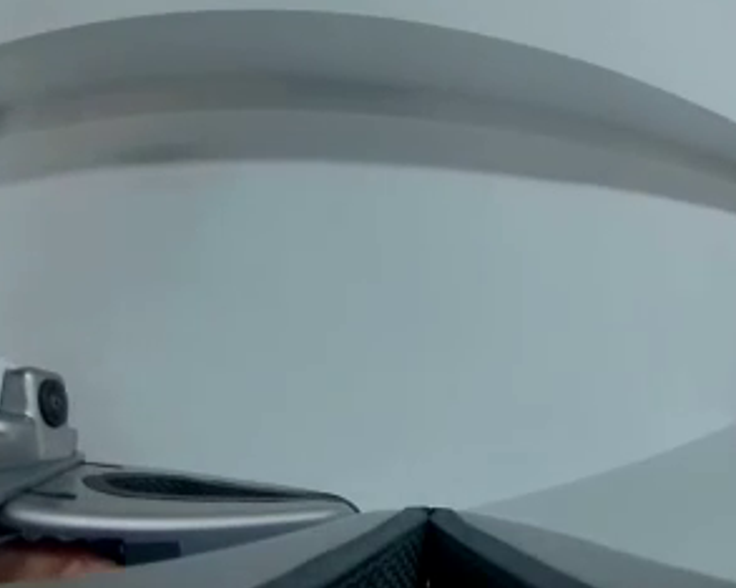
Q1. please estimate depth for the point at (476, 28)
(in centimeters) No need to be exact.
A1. 50 centimeters.

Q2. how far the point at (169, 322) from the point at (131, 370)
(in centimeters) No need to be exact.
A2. 9 centimeters.

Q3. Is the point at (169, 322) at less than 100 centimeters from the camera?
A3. Yes.

